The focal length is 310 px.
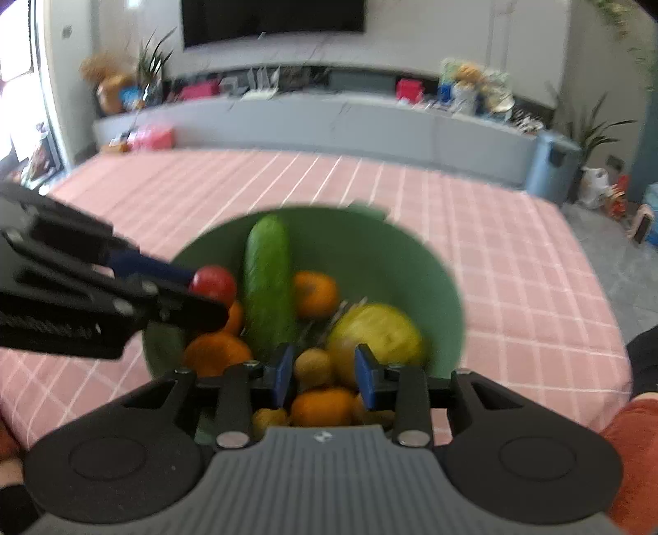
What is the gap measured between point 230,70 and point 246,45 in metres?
0.221

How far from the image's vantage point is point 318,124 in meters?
1.525

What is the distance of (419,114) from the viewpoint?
1348 millimetres

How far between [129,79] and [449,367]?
270.5 cm

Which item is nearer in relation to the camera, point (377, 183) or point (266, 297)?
point (266, 297)

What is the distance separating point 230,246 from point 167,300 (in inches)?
4.79

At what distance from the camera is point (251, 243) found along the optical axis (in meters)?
0.217

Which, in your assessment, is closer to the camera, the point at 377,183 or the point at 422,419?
the point at 422,419

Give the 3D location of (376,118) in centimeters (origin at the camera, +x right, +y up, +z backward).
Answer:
(26.3, 81.7, -142.5)

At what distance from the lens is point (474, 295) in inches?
11.08

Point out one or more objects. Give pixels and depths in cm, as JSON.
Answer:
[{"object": "green bowl", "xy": [370, 247], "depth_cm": 24.2}, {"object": "yellow-green fruit", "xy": [374, 333], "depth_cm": 17.6}, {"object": "cucumber", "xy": [267, 280], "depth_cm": 20.0}, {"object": "red tomato", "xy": [214, 282], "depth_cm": 14.9}, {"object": "small brown fruit", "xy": [313, 366], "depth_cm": 17.5}]

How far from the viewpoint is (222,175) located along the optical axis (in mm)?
477

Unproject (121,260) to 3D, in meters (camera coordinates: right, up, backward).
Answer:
(-0.102, 0.008, -0.130)

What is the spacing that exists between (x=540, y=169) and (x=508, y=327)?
126.3 cm

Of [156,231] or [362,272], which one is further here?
[156,231]

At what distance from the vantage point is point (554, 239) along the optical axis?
0.360m

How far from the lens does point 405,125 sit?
1407 millimetres

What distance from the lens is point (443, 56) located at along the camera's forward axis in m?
1.280
